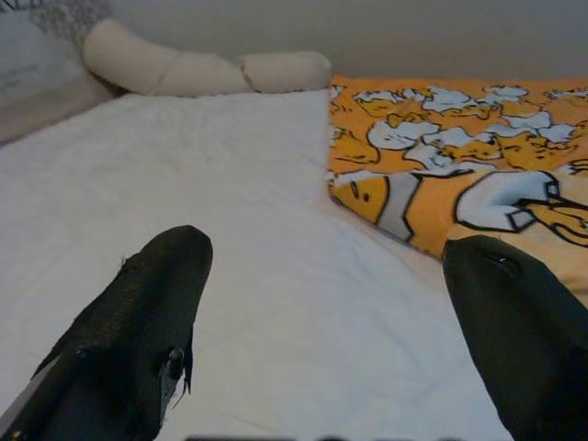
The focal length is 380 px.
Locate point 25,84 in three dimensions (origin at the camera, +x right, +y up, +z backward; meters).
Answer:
(-0.668, 0.334, -0.915)

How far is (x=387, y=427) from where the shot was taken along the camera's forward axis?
0.277 meters

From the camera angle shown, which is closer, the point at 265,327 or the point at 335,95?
the point at 265,327

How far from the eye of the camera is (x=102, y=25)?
3.627ft

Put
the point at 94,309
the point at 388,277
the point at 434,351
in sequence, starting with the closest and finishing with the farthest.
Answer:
the point at 94,309
the point at 434,351
the point at 388,277

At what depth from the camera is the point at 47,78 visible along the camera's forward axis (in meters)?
0.974

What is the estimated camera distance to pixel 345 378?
311mm

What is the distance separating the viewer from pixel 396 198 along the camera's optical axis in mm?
466

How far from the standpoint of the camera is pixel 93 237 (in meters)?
0.501

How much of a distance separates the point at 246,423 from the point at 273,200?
33.4 cm

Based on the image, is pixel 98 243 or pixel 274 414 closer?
pixel 274 414

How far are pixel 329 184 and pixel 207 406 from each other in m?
0.366

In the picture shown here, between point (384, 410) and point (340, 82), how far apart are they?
1.025 metres

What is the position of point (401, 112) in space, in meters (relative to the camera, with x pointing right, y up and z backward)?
(0.244, 0.253, -0.881)

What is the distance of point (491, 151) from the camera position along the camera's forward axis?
2.197ft

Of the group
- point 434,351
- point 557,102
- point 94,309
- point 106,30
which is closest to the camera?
point 94,309

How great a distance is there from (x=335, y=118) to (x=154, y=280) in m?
0.833

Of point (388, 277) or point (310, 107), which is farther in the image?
point (310, 107)

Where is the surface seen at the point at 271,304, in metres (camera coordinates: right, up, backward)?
(-0.026, -0.086, -0.384)

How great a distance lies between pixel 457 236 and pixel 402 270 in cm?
6.8

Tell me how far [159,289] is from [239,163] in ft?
2.079

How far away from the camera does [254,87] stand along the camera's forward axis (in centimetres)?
112.4

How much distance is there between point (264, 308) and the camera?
38.0 cm
